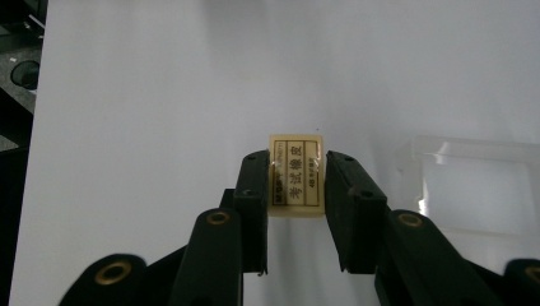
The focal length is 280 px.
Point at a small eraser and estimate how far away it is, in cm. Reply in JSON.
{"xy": [297, 167], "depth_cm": 9.6}
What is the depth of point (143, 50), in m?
0.175
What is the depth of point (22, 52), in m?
0.931
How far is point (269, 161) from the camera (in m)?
0.096
